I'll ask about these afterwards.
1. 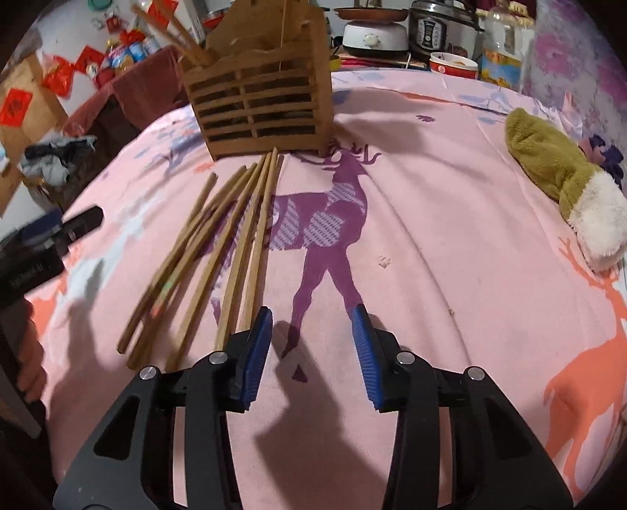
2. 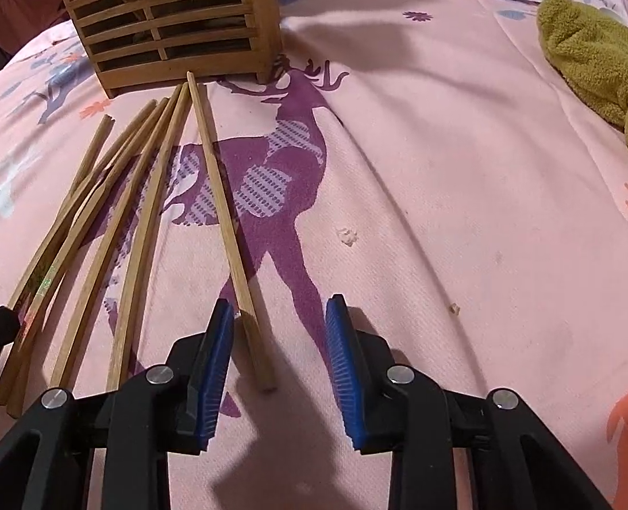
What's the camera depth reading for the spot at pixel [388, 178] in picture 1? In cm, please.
18.5
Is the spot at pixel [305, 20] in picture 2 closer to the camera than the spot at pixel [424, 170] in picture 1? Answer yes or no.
no
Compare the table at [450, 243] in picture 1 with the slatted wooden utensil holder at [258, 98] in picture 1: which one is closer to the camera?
table
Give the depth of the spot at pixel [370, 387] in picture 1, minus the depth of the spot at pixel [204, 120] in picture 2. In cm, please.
-12.0
